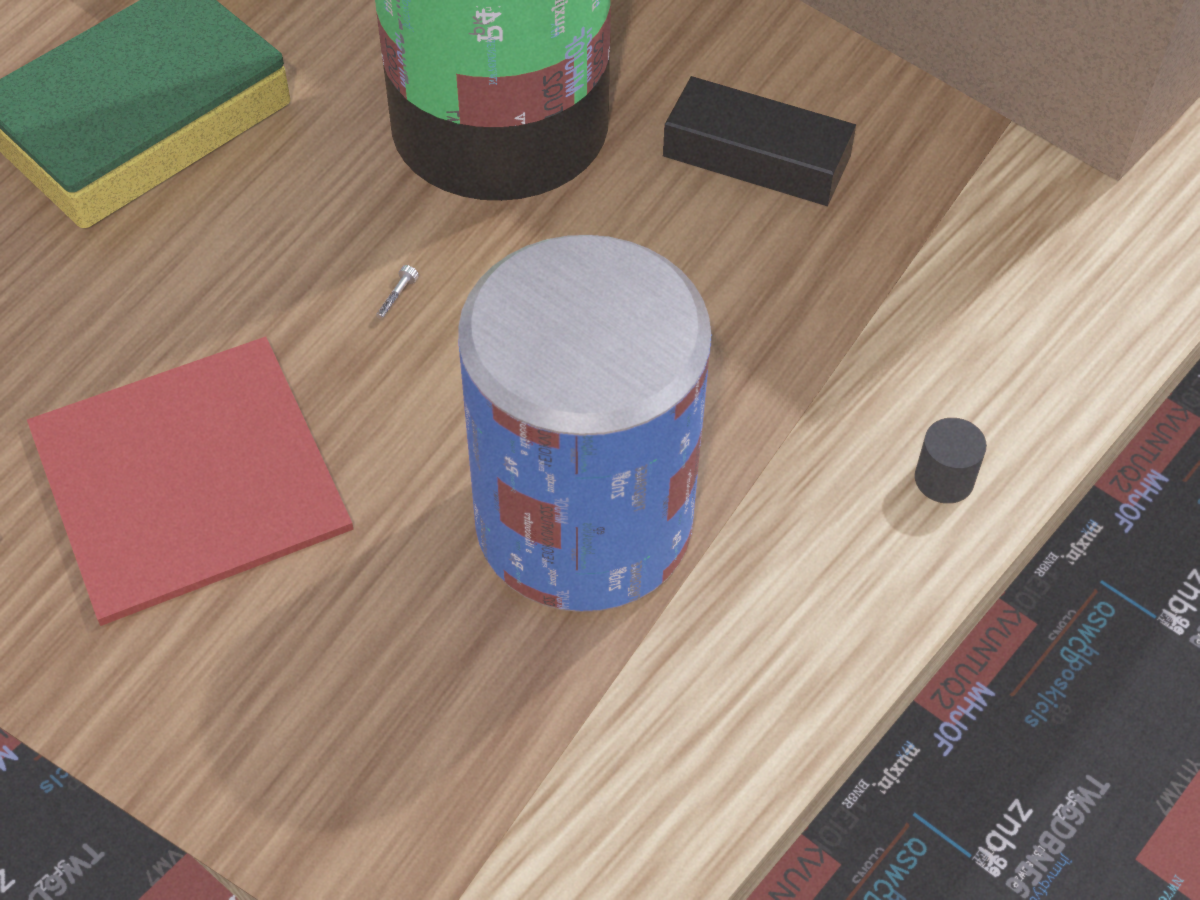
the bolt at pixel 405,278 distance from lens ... 65.7 centimetres
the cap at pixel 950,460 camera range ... 59.3 centimetres
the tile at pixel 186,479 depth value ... 60.6 centimetres
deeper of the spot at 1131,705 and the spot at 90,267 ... the spot at 1131,705
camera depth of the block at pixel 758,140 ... 67.9 centimetres
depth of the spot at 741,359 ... 64.3 centimetres
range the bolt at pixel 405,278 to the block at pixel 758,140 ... 14.6 centimetres
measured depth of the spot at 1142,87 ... 65.7 centimetres
